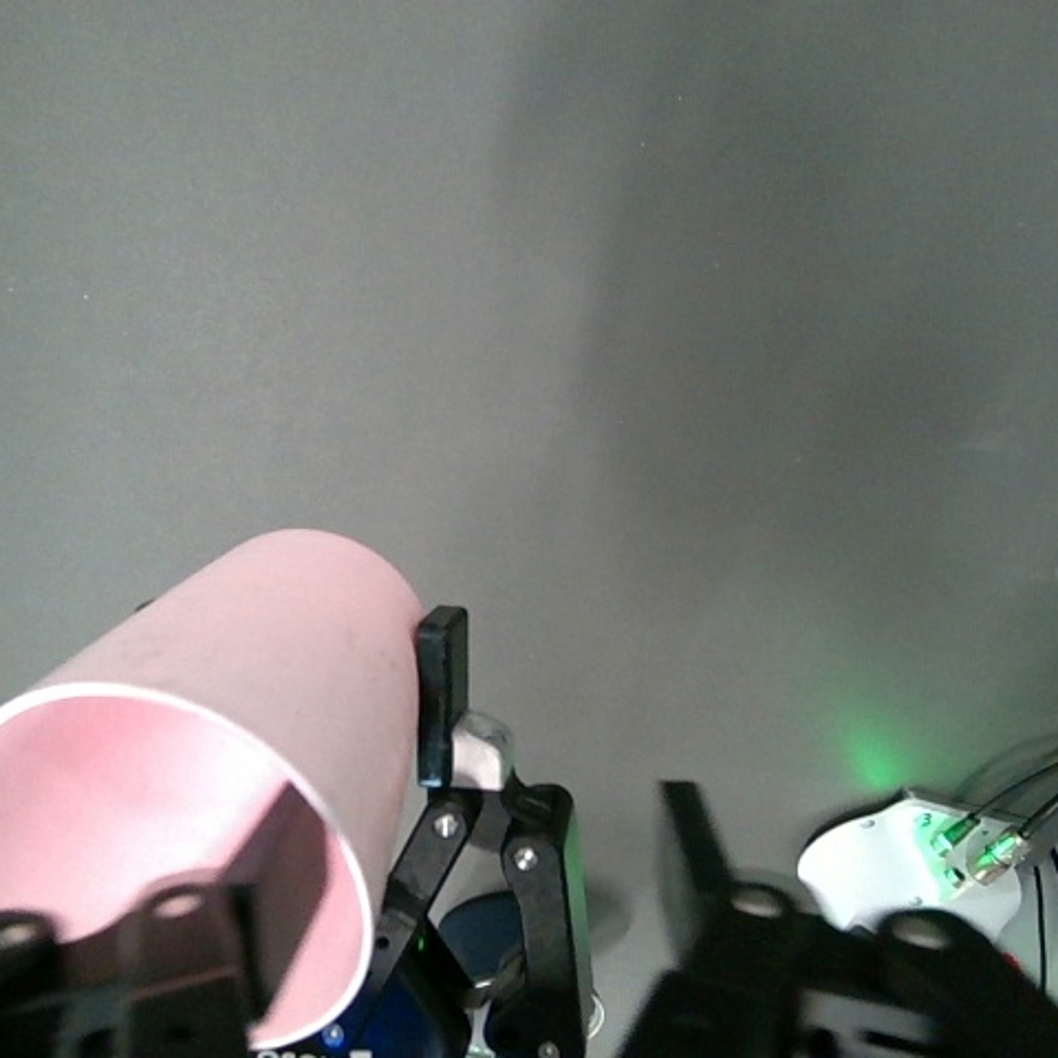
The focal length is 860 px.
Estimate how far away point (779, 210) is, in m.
0.455
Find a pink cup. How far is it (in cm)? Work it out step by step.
Position in the image: (263, 677)
Edge pixels: (51, 676), (395, 835)
Size in pixels = √((395 - 51)² + (835 - 676)²) = 379 px
Actual size ≈ 7.0 cm
Distance from the camera = focal length × actual size / size in pixels = 860 × 7.0 / 379 = 15.9 cm
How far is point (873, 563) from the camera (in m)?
0.599
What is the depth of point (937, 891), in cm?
75.5
